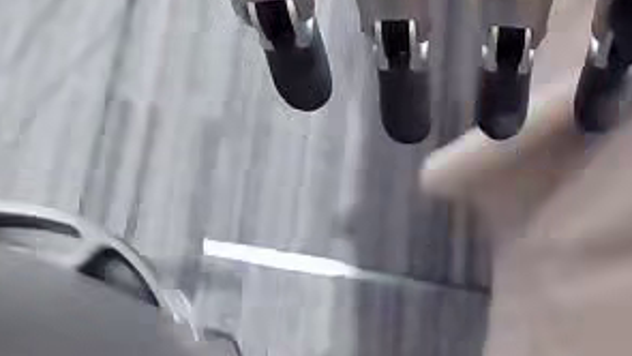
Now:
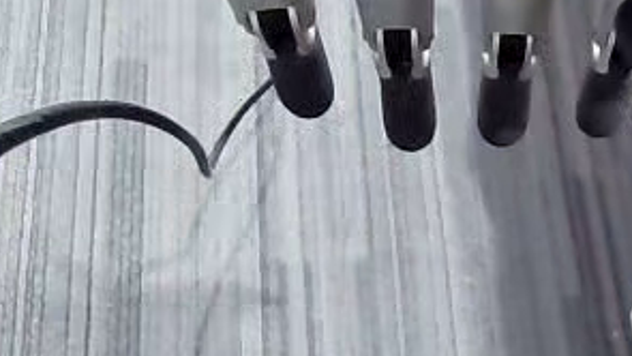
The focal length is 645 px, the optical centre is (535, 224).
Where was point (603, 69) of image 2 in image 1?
on the gripper
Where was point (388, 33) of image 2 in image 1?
on the gripper
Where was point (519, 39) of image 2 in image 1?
on the gripper
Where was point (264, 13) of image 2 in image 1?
on the gripper
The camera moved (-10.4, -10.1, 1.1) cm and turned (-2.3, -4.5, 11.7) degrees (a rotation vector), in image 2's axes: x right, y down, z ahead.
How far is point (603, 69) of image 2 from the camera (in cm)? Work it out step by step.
In image 1: it moves with the camera, so can't triangulate
Depth ~ 15.3 cm
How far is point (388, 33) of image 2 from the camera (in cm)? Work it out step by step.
In image 1: it moves with the camera, so can't triangulate
Depth ~ 16.8 cm
